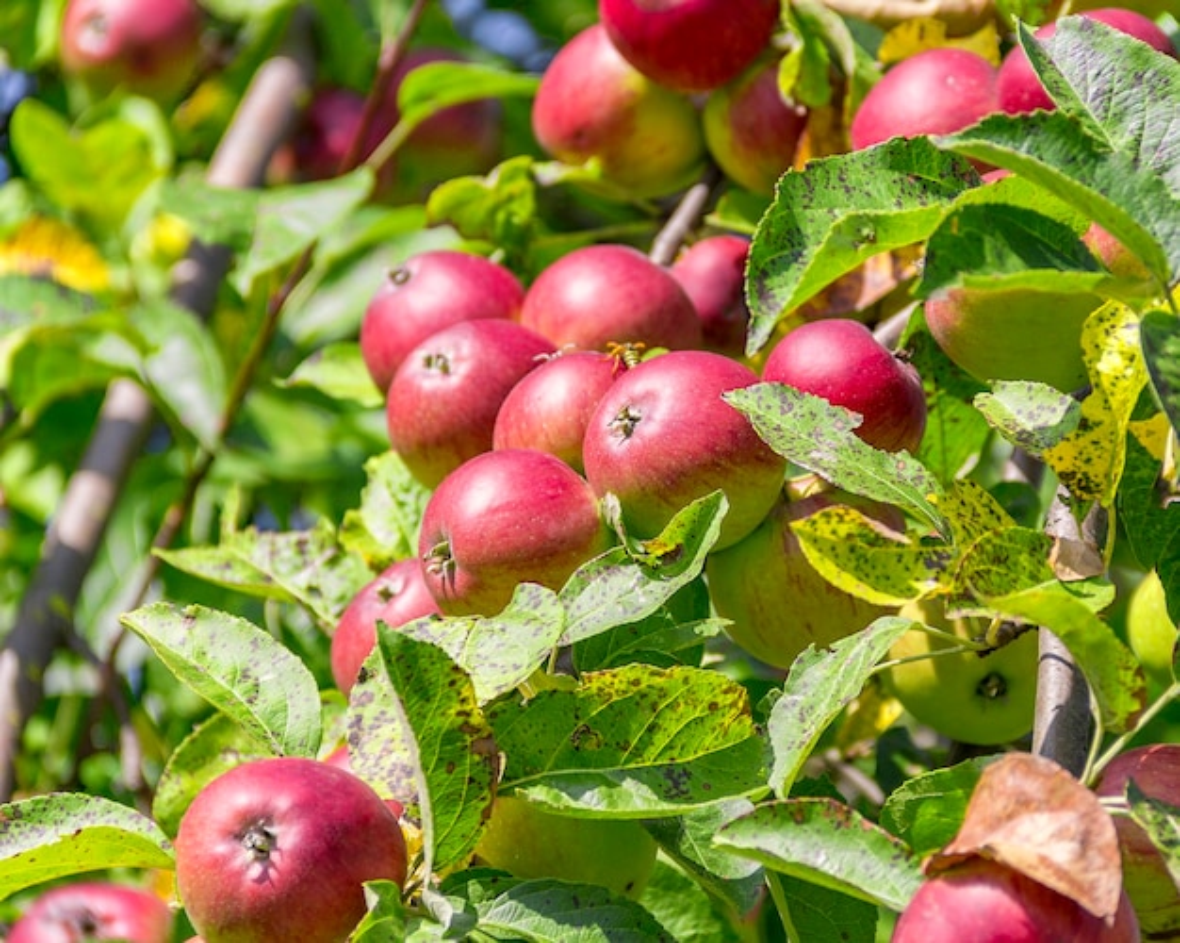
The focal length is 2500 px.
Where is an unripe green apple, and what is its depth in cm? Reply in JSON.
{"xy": [568, 847], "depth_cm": 82.2}
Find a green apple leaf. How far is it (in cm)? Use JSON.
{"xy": [632, 744], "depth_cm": 78.5}
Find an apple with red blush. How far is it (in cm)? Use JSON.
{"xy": [508, 529], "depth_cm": 84.0}
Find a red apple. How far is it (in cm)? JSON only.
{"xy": [681, 444], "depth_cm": 83.8}
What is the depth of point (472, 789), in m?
0.772
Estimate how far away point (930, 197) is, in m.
0.799
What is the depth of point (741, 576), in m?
0.891
